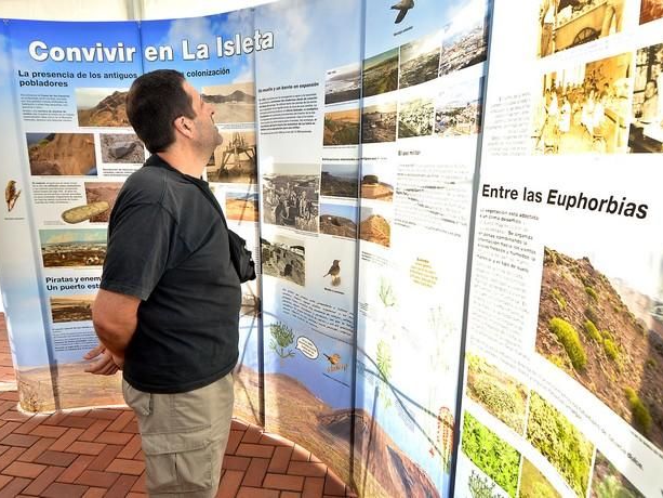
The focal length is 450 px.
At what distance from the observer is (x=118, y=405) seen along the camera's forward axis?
3.08m

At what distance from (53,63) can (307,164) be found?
165 cm

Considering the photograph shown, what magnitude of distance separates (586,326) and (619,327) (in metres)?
0.08

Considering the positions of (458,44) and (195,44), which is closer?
(458,44)

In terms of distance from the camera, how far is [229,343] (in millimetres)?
1481

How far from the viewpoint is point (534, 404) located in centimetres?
104

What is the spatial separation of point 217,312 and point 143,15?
10.7 ft

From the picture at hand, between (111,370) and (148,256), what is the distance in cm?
66

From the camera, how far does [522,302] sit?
1.06m

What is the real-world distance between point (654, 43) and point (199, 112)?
1.23 m

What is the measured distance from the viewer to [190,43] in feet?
7.94

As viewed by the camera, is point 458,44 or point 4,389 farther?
point 4,389

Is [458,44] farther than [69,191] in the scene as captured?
No

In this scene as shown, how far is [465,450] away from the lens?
132cm

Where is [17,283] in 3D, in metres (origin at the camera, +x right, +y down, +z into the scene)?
(-1.93, 0.21, 2.72)

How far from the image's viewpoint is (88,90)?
2.57m

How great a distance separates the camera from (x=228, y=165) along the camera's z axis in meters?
2.47

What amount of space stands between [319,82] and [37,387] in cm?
268

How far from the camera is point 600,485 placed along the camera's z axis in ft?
2.87

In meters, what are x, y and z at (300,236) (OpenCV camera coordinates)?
(-0.15, -0.06, 2.19)

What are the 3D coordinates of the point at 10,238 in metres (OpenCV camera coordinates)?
(-1.93, -0.06, 2.65)

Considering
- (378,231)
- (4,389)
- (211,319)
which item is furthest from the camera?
(4,389)

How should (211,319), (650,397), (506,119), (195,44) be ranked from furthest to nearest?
(195,44), (211,319), (506,119), (650,397)
